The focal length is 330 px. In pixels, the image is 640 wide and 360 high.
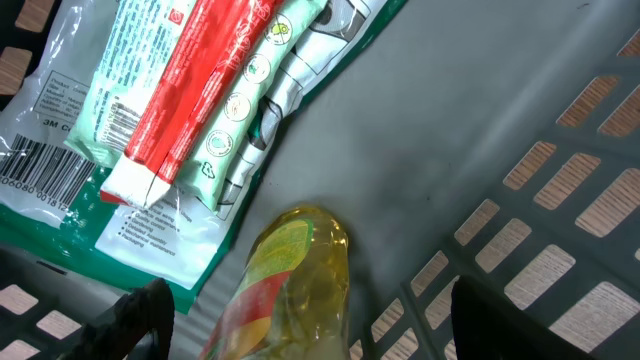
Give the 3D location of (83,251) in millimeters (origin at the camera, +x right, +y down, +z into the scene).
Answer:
(-132, 39, 178)

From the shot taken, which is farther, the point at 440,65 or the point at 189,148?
the point at 440,65

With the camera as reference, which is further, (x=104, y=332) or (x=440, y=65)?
(x=440, y=65)

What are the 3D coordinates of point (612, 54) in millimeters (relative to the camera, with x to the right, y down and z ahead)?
(135, -59, 149)

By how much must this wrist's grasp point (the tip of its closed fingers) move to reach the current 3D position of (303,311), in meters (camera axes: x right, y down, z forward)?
(-0.005, 0.007, 0.006)

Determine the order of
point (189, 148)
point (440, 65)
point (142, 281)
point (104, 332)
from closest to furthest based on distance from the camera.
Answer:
point (104, 332), point (189, 148), point (440, 65), point (142, 281)

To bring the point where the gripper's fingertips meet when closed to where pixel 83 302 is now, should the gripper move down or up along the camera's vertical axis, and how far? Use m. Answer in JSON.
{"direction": "down", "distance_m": 0.045}

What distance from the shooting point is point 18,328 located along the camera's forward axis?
18.0cm

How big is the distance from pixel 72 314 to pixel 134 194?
0.376 feet

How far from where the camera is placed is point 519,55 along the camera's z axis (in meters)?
0.160

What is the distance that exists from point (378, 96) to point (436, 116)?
0.106ft

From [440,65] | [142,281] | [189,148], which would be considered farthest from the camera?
[142,281]

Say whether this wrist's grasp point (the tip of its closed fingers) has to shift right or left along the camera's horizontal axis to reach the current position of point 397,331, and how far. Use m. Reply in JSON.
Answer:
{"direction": "right", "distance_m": 0.040}

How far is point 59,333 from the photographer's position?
0.622 ft

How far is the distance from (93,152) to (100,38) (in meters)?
0.054

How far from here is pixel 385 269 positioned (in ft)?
0.638

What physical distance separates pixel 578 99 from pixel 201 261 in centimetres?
21.4

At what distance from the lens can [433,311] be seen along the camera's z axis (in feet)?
0.294

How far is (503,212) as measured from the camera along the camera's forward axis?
0.495ft

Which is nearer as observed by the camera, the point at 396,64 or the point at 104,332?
the point at 104,332

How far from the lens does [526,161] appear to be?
15.7 cm

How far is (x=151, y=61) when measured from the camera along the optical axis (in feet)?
0.457

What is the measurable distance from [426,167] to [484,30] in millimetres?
73

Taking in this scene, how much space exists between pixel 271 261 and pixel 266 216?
0.066m

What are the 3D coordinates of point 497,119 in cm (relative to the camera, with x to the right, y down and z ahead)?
(9.2, -3.2, 16.9)

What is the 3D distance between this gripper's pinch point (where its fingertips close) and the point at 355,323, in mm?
119

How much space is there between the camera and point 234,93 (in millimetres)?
141
